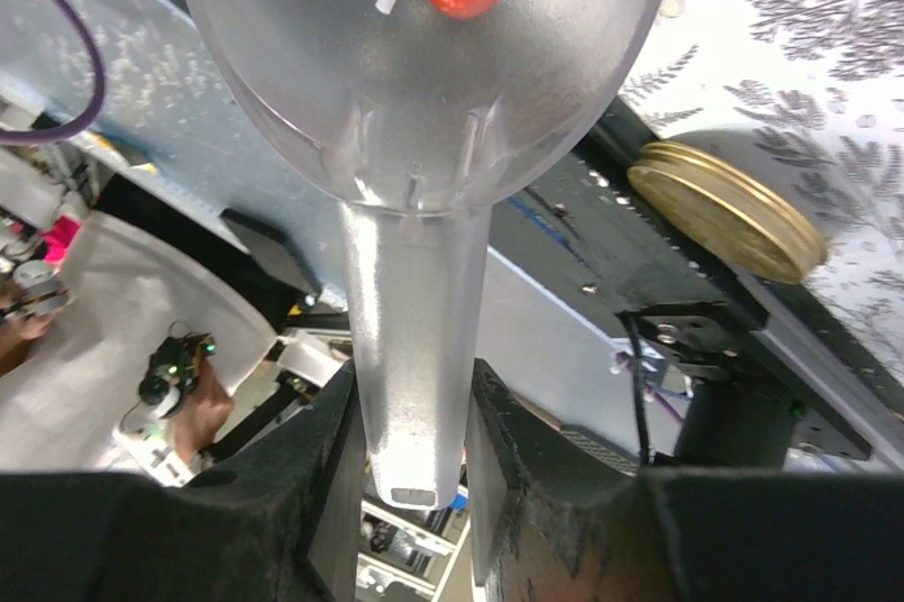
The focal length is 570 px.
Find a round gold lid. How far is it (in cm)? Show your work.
Position in the image: (738, 220)
Opposite edges: (641, 155), (811, 268)
Span in the image = sqrt((811 - 641)**2 + (268 - 155)**2) = 204 px
True span ~ 7.6 cm
Distance from the camera = focal length * true span / span in the image = 570 * 7.6 / 204 = 21.2 cm
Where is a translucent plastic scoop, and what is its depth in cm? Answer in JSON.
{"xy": [416, 105], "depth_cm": 7.0}
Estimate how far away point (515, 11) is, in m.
0.065
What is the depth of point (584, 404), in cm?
64.6
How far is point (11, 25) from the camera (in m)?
0.423
